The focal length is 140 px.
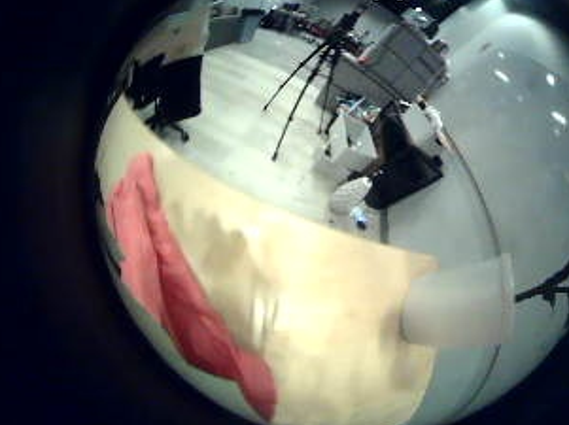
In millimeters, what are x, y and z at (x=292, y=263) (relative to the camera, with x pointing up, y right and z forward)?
(-70, 7, 203)

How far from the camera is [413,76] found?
0.565 m

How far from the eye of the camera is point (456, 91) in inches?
10.73

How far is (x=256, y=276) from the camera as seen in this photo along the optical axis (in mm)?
190

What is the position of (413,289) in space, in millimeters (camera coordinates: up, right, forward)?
(-179, 230, 195)

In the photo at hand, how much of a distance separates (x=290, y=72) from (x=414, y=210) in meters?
2.587

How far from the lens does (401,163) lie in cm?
67.6

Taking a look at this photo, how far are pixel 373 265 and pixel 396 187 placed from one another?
3.121ft

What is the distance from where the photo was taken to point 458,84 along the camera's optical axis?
0.220 m

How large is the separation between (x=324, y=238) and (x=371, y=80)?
1729mm

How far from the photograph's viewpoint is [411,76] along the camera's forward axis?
57.9 centimetres

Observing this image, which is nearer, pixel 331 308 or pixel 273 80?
pixel 331 308

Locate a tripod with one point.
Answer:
(309, 85)

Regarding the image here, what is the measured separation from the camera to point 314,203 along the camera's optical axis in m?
1.073

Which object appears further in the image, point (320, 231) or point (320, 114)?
point (320, 114)

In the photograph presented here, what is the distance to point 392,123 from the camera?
75.2cm

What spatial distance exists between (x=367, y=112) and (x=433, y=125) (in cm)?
85.5

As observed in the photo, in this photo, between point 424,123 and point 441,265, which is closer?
point 424,123
